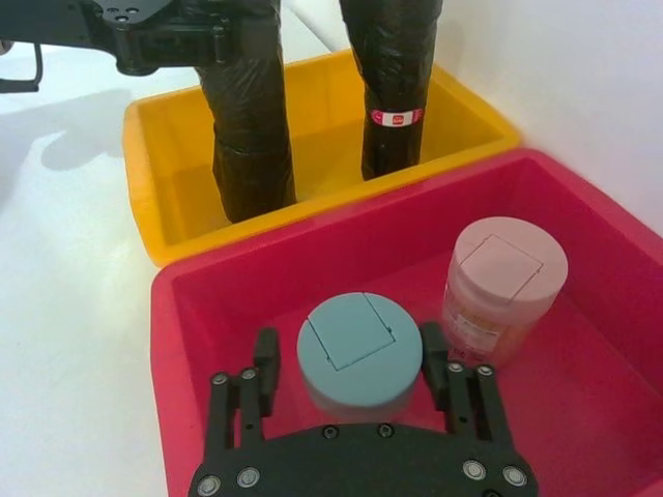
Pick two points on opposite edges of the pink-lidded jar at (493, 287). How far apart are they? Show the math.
Real size ≈ 4.6 cm
Opposite edges: (448, 274), (551, 304)
Size in pixels = sqrt((551 - 448)^2 + (304 - 274)^2) = 107 px
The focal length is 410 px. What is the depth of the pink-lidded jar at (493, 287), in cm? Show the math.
Distance from the camera = focal length * real size / size in pixels = 410 * 4.6 / 107 = 17.6 cm
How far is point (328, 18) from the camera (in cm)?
50.8
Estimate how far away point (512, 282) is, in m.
0.177
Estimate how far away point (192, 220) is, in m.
0.326
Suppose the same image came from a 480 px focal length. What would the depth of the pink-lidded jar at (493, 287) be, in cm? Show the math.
Distance from the camera = focal length * real size / size in pixels = 480 * 4.6 / 107 = 20.6 cm
